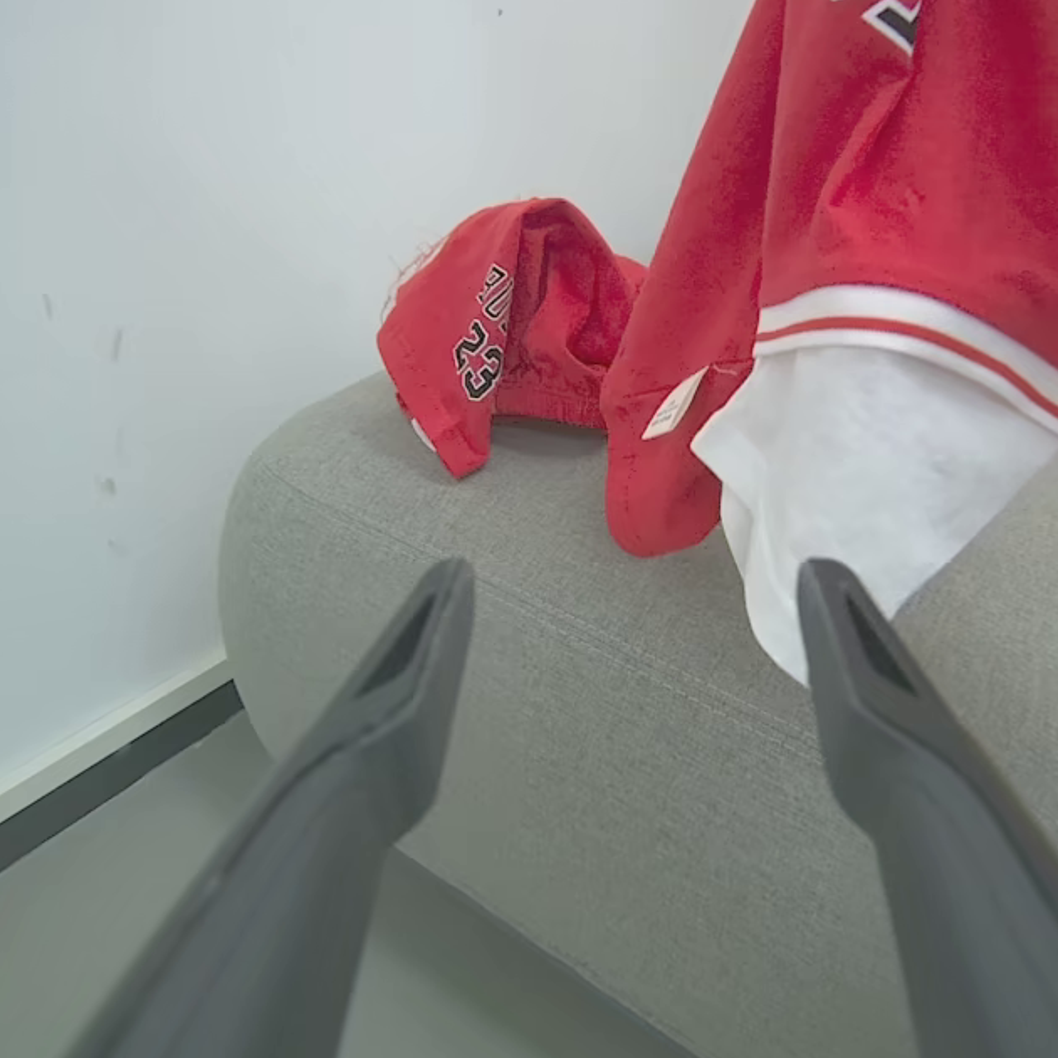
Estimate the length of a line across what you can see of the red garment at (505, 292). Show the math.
Physical size ≈ 11.9 cm
Edges: (477, 213), (551, 420)
Apparent size = √((551 - 477)² + (420 - 213)²) = 220 px
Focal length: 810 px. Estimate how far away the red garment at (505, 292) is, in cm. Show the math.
Depth = focal length · physical size / apparent size = 810 · 11.9 / 220 = 43.8 cm
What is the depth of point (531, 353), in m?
0.441
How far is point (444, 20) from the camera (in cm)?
66.4
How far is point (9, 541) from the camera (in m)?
0.523
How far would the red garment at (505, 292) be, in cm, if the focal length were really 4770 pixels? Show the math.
Depth = focal length · physical size / apparent size = 4770 · 11.9 / 220 = 258.0 cm
